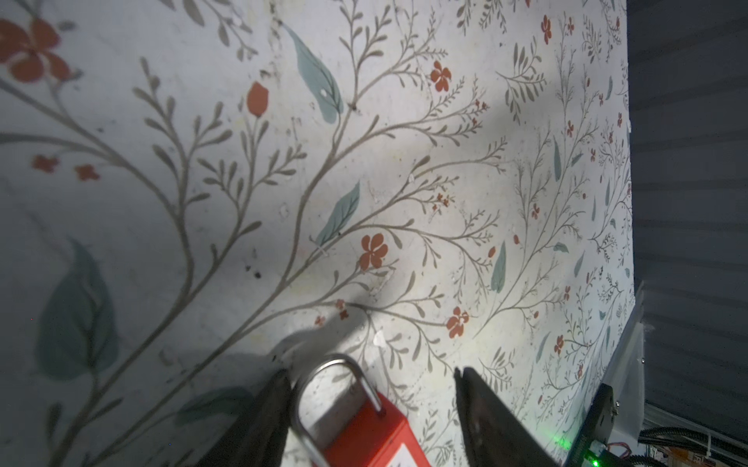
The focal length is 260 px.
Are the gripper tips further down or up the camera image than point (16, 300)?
down
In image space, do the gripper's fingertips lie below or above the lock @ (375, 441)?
above
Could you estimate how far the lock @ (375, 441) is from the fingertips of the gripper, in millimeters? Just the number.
27
